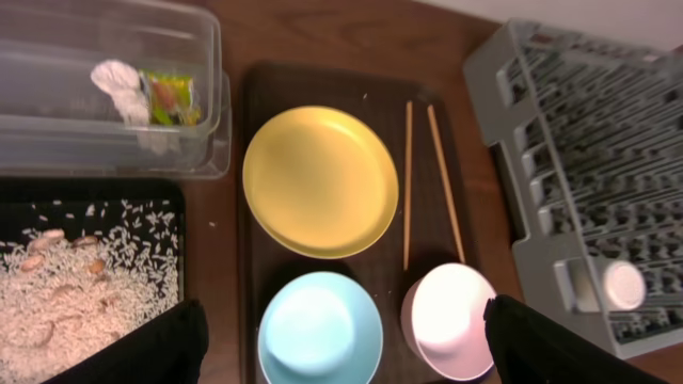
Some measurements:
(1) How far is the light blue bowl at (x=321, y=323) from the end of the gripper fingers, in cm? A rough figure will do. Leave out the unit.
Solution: 28
